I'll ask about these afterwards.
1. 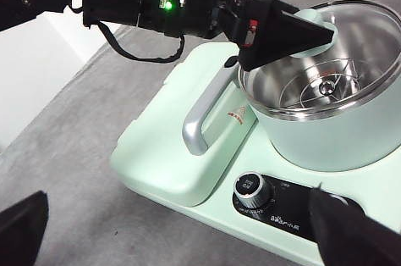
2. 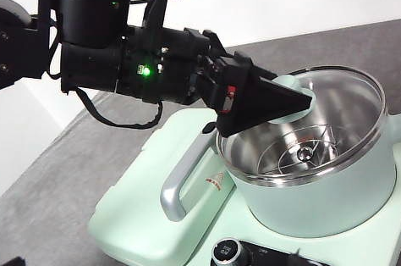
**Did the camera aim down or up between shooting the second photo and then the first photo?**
down

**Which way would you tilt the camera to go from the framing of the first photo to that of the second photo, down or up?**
up

